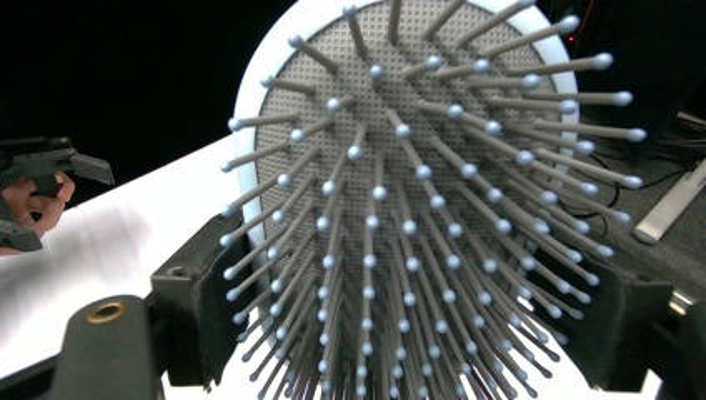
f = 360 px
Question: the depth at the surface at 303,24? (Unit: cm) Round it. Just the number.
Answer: 7

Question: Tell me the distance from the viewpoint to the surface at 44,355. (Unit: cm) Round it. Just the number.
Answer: 37

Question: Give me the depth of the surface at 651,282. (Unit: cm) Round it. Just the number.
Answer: 6

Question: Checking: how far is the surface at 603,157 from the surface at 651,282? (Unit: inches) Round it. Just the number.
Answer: 63

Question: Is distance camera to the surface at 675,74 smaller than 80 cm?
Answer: no

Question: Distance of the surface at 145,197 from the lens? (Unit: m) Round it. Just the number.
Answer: 0.50

